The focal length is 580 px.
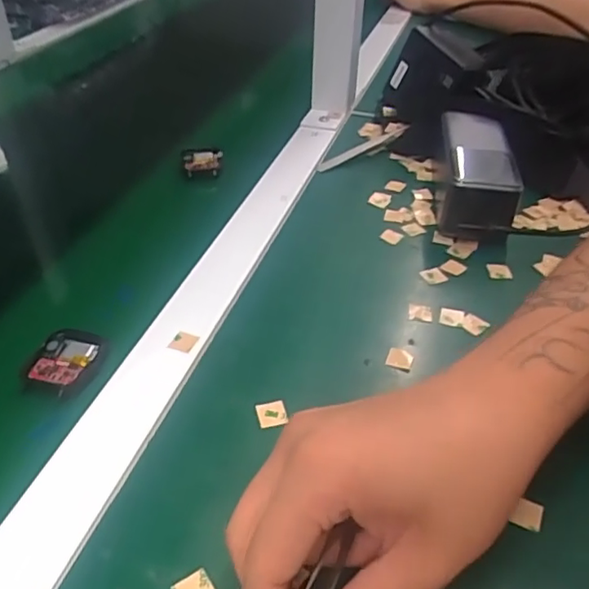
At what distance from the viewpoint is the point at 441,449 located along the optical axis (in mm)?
210

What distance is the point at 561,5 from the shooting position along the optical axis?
749 mm

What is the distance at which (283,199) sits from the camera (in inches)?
19.16

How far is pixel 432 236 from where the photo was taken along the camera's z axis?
45.9 centimetres

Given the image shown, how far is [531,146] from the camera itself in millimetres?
499

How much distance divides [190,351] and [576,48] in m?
0.490

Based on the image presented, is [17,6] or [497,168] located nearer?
[497,168]

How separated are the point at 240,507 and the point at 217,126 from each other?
1.473m

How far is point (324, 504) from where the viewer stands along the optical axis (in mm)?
197

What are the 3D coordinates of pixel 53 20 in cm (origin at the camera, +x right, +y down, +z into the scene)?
(-36.3, -41.2, 87.1)

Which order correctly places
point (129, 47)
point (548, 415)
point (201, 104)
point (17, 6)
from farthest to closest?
1. point (201, 104)
2. point (129, 47)
3. point (17, 6)
4. point (548, 415)

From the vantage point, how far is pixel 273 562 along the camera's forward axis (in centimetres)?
20.0

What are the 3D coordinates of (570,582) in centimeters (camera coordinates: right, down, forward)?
(12.1, 12.6, 25.4)

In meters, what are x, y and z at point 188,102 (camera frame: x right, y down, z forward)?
(-0.265, -0.482, 1.451)

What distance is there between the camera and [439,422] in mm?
219

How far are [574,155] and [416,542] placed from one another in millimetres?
404

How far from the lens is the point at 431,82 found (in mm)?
547

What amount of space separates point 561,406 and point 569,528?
0.258ft

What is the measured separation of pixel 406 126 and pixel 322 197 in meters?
0.144

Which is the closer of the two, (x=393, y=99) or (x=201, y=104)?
(x=393, y=99)

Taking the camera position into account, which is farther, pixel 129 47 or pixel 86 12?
pixel 129 47

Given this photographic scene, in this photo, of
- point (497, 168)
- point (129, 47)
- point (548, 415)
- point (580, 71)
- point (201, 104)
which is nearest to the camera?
point (548, 415)

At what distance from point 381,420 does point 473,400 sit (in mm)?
40
